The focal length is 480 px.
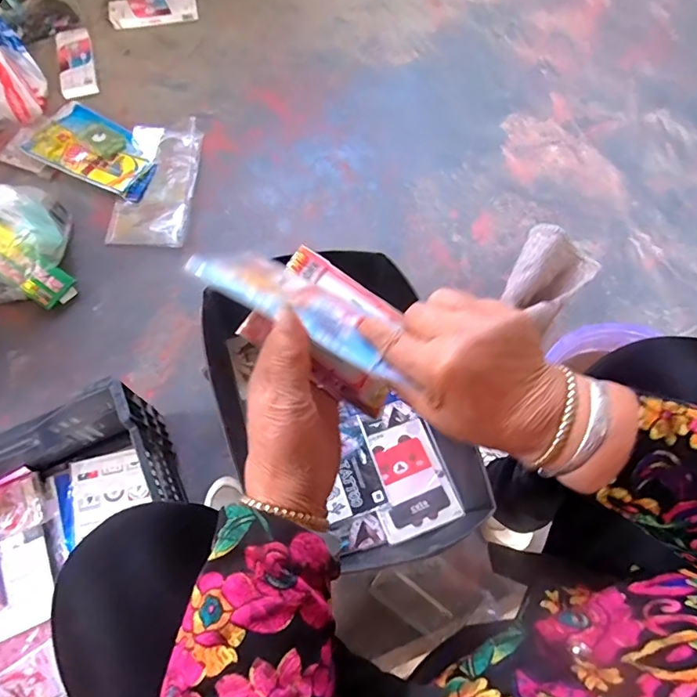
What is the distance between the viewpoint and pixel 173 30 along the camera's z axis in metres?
1.241

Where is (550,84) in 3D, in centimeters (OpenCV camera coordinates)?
(49.8, -65.1, 120.7)

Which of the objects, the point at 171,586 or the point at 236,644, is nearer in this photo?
the point at 236,644

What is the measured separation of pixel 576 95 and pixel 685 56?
0.363 m

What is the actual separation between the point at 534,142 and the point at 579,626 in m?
1.093

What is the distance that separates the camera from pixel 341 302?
0.361 metres

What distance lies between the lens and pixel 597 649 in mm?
234

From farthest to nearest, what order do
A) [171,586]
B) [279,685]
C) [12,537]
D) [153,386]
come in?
[153,386]
[12,537]
[171,586]
[279,685]

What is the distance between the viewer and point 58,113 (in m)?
1.075

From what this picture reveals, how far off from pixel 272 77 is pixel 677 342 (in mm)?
1111

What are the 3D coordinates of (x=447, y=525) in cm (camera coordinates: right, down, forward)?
(14.8, 26.7, 72.0)

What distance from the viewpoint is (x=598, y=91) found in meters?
1.212

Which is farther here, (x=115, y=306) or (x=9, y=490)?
(x=115, y=306)

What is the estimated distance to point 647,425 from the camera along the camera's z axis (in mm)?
276

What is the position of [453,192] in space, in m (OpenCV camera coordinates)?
(0.228, -0.338, 1.051)

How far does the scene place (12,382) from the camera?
844 millimetres

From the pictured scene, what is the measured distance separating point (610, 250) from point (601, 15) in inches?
33.48

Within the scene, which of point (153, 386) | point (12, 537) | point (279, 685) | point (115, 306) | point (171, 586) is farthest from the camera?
point (115, 306)

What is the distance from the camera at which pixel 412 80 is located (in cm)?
120.1

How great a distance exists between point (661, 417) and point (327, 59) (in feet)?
4.028

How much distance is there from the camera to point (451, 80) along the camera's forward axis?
3.953 feet

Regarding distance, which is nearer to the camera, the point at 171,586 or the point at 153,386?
the point at 171,586

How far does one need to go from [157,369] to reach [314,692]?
2.256 ft
